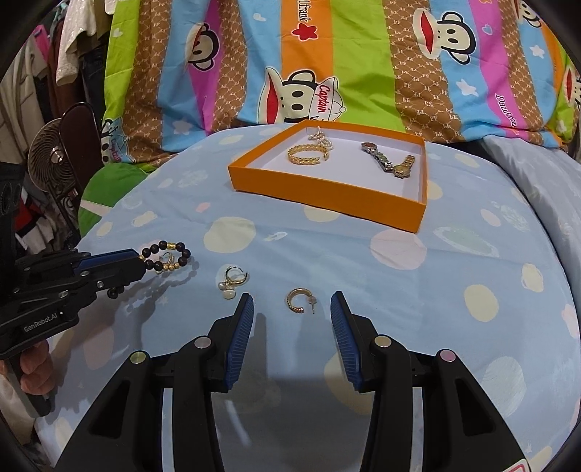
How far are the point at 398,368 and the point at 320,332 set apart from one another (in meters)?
0.07

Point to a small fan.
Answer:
(47,163)

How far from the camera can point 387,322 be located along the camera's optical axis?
129 millimetres

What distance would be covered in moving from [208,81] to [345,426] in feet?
2.67

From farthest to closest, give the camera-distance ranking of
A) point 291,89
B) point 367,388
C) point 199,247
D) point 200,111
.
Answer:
point 200,111
point 291,89
point 199,247
point 367,388

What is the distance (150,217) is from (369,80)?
526 mm

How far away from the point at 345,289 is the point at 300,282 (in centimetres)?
3.3

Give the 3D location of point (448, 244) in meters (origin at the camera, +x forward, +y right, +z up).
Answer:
(0.165, 0.139, 0.000)

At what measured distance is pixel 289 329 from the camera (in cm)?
13.6

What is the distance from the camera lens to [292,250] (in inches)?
7.17

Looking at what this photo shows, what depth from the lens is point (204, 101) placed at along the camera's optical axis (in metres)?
0.55

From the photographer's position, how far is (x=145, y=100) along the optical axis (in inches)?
17.31

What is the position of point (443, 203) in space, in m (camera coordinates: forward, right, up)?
(0.205, 0.168, 0.046)

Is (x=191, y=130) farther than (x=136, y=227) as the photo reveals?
Yes

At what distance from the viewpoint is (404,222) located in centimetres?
17.6

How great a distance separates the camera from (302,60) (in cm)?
42.0

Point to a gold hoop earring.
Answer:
(299, 299)

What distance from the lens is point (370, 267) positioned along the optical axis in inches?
6.36
